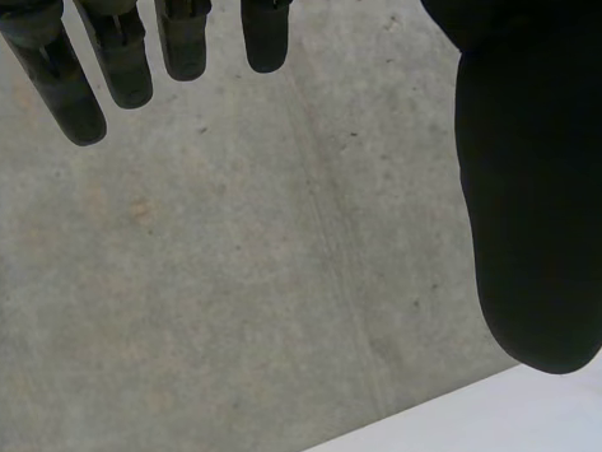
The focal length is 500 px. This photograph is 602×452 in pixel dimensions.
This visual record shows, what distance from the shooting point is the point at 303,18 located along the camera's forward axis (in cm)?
73.9

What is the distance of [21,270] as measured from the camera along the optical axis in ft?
2.12

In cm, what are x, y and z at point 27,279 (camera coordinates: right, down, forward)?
(-36.5, 7.1, 64.8)

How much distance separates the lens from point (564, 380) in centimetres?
71.1

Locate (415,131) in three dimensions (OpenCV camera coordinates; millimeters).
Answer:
(173, -142, 775)

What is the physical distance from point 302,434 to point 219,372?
0.16 meters

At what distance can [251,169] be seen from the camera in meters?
0.72

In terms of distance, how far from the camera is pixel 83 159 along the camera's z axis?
66.7 centimetres

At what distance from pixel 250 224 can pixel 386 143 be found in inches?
9.43

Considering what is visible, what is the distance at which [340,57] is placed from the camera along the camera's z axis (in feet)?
2.46

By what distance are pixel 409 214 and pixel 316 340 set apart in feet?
0.78

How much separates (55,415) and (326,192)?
1.611 feet

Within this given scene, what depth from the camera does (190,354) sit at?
0.69m

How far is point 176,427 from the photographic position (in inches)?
27.03

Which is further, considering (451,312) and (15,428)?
(451,312)

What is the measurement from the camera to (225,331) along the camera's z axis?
0.70m

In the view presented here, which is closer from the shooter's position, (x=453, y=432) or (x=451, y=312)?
(x=453, y=432)

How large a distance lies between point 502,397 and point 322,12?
61.5 centimetres

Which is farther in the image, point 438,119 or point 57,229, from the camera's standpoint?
point 438,119

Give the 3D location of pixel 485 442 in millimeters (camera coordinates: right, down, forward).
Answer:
(229, 268, 606)

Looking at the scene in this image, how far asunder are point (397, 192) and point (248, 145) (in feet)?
0.77
